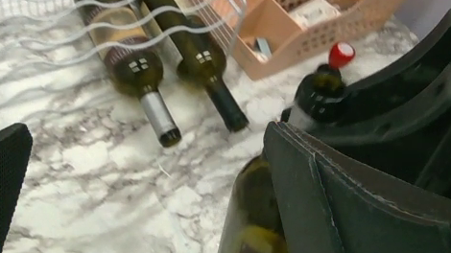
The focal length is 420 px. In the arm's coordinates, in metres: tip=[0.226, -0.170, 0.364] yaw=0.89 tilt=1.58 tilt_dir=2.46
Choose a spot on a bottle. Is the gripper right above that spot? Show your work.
Bottle: pixel (134, 66)
Where the gripper would land: below the picture
Offset right in the picture ~ 0.009 m
Offset up in the picture ~ 0.285 m
Picture right, in the arm's axes = (cos(yaw), sin(yaw)) = (cos(0.89), sin(0.89)) = (0.629, 0.777)
Picture up, in the arm's axes = (-sin(yaw), cos(yaw)) = (-0.777, 0.629)
Move = offset right * picture right + offset up * picture up = 0.009 * (0.629, 0.777) + 0.285 * (-0.777, 0.629) = (-0.216, 0.186) m
Goal = tip + move = (0.226, -0.170) + (-0.216, 0.186) = (0.010, 0.016) m
Distance to move = sqrt((-0.216)**2 + 0.186**2) = 0.285 m
Lined up (within 0.02 m)? 0.285 >= 0.02, so no
